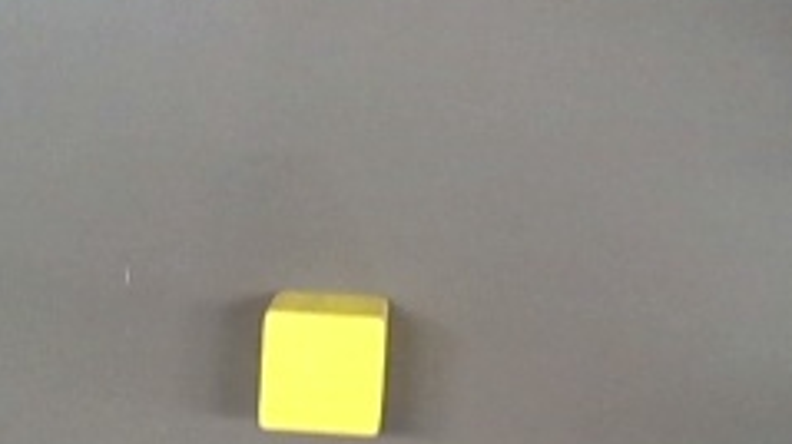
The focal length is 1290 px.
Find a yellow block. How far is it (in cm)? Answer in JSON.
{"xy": [326, 362], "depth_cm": 51.3}
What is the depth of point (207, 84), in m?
0.556
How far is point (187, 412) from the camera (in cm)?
57.4
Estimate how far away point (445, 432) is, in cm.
56.9
